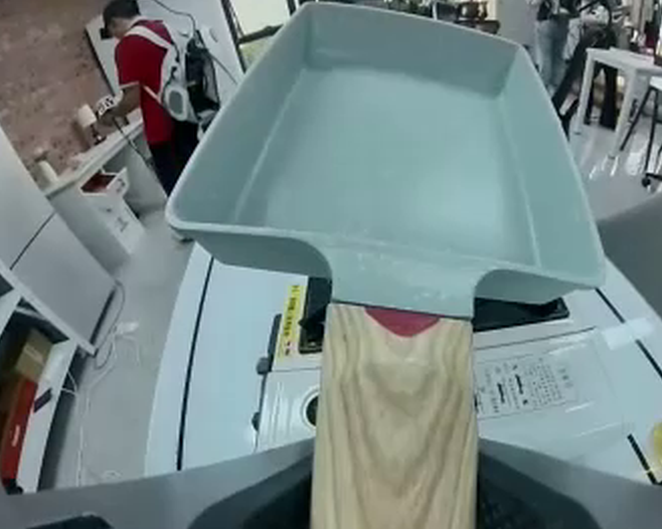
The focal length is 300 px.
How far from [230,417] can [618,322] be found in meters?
0.430

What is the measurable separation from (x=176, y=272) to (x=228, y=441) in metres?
1.917

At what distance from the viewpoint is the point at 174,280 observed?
1910 mm

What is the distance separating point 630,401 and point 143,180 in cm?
340.2

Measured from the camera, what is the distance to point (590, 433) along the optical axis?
0.415ft

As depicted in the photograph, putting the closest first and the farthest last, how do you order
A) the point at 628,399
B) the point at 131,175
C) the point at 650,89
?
the point at 628,399 < the point at 650,89 < the point at 131,175

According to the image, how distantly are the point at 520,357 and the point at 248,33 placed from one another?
5.149 m

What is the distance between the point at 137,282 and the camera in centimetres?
202.3

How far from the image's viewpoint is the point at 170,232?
2.374 metres

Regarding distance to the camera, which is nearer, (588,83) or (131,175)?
(588,83)

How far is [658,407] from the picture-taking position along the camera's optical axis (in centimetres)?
16.1

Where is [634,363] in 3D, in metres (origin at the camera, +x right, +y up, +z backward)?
(0.294, -0.096, -0.197)

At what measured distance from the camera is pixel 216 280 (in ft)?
1.534

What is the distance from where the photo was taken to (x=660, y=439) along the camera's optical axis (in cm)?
14.0

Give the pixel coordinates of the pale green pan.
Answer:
(399,153)

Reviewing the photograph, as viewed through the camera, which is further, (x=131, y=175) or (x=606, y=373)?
(x=131, y=175)

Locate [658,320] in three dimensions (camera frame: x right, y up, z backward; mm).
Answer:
(356, -59, -212)

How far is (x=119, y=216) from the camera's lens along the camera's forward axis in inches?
90.75
